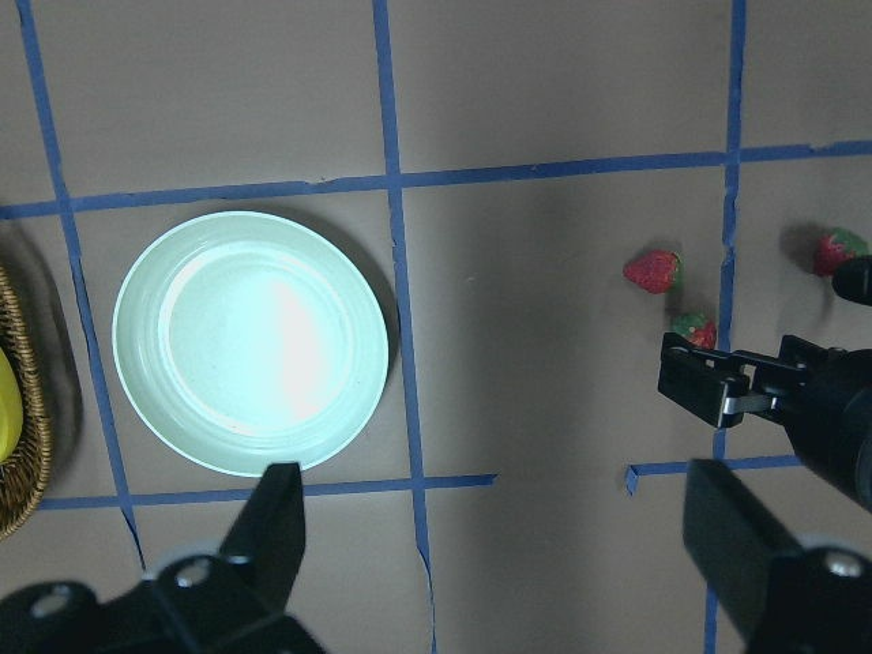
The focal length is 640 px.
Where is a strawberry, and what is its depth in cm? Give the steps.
Location: (656, 271)
Edge pixels: (636, 283), (679, 260)
Size in pixels = √((679 - 636)² + (283 - 260)²) = 49 px
Real size ≈ 3.2 cm
Distance from the camera = focal length · real size / size in pixels = 640 · 3.2 / 49 = 41.8 cm
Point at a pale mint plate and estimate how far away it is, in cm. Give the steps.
Location: (250, 337)
Edge pixels: (113, 343), (386, 343)
Size in pixels = 386 - 113 = 273 px
Real size ≈ 19.5 cm
Distance from the camera = focal length · real size / size in pixels = 640 · 19.5 / 273 = 45.7 cm
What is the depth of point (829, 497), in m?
0.512
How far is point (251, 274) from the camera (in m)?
0.459
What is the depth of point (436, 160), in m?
0.443
